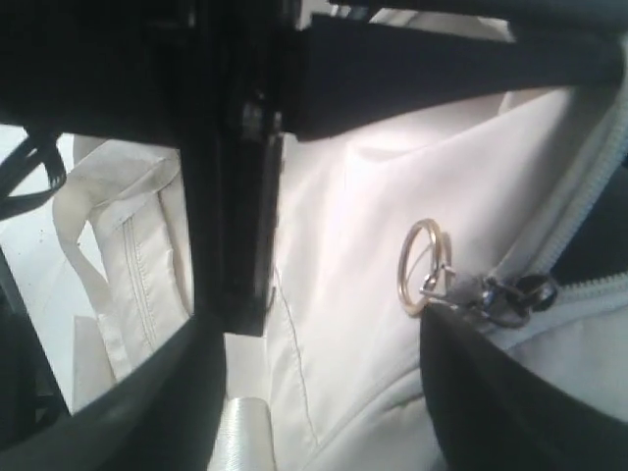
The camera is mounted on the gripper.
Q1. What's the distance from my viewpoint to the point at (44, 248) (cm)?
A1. Close to 51.0 cm.

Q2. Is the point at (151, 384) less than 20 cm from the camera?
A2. Yep

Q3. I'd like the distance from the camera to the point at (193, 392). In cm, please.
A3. The point at (193, 392) sits about 8.0 cm away.

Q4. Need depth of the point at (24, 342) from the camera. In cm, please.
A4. Somewhere near 50.8 cm.

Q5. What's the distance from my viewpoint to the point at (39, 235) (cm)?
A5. About 51.9 cm.

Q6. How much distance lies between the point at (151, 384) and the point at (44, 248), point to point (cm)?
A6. ~49.6 cm

